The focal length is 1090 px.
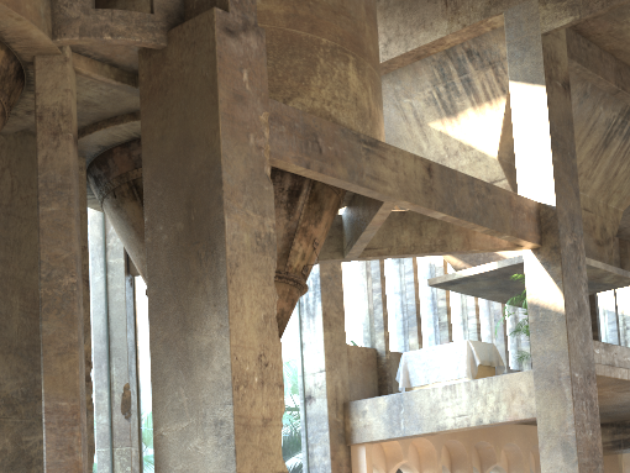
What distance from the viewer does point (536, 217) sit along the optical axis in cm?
1546

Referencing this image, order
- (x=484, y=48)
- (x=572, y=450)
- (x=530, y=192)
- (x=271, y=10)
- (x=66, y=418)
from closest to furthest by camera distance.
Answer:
(x=66, y=418) → (x=271, y=10) → (x=572, y=450) → (x=530, y=192) → (x=484, y=48)

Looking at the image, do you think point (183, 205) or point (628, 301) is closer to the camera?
point (183, 205)

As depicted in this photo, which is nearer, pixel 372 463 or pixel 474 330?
pixel 372 463

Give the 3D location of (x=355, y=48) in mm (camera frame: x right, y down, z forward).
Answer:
(492, -2180, 13322)

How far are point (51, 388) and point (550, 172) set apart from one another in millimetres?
8393

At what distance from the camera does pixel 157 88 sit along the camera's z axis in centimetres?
1063

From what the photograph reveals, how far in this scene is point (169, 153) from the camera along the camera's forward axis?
10.4 meters

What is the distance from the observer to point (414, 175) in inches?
530

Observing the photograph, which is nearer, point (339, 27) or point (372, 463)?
point (339, 27)

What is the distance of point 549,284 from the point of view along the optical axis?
1523 cm

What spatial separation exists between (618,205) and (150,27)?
42.3ft

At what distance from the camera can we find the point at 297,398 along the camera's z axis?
59.3m

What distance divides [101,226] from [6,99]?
109 ft

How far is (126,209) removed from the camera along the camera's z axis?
13.2 meters

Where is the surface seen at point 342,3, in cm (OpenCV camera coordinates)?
(35, -269, 1331)

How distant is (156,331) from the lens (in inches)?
397

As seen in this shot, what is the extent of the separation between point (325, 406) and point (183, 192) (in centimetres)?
836

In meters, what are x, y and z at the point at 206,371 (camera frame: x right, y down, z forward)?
(-0.94, 1.17, 9.52)

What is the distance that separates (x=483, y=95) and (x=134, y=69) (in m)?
7.90

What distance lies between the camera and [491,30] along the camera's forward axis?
1724cm

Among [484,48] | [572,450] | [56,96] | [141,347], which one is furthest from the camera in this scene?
[141,347]

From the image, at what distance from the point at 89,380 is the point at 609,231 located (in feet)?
38.2
